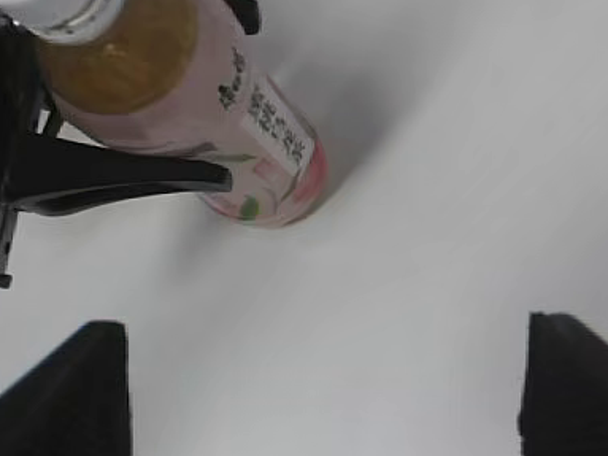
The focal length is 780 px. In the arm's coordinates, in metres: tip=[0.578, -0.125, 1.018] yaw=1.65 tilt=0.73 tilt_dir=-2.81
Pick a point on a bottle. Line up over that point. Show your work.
Bottle: at (181, 97)
Where the gripper would land: (436, 408)
Gap right in the picture ≈ -0.057 m
Gap up in the picture ≈ 0.084 m
Picture right, in the arm's axes = (cos(yaw), sin(yaw)) = (cos(1.65), sin(1.65)) = (-0.079, 0.997)
Picture up, in the arm's axes = (-sin(yaw), cos(yaw)) = (-0.997, -0.079)
Move = gap right × picture right + gap up × picture up = -0.057 × (-0.079, 0.997) + 0.084 × (-0.997, -0.079) = (-0.079, -0.063) m
Goal = tip + move = (0.578, -0.125) + (-0.079, -0.063) = (0.499, -0.188) m
Length of the move = √((-0.079)² + (-0.063)²) = 0.101 m
Lined up to begin with (within 0.02 m)? 0.101 ≥ 0.02, so no
